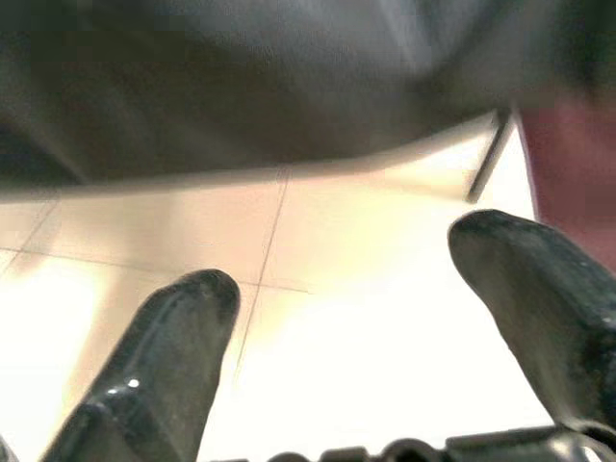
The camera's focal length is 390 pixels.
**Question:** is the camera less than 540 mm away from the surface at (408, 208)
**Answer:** No.

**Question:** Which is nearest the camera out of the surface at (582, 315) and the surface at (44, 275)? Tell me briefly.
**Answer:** the surface at (582, 315)

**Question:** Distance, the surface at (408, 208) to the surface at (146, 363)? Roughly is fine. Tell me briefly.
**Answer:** 819 mm or so.

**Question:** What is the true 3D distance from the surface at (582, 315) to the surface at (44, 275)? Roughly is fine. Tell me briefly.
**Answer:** My estimate is 967 mm.

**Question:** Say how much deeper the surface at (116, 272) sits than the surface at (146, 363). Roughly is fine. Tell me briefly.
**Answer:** Estimated 751 mm.

